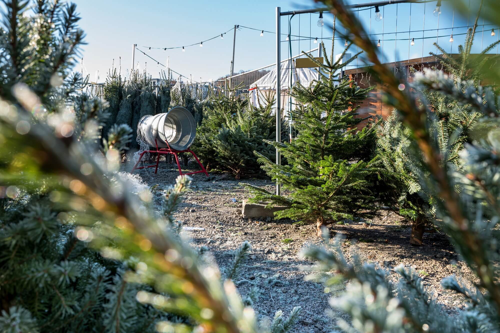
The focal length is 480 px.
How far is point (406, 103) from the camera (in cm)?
156.3
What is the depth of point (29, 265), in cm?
188.4
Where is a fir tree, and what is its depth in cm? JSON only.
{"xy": [441, 130], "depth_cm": 369.0}
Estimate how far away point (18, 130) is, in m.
1.462
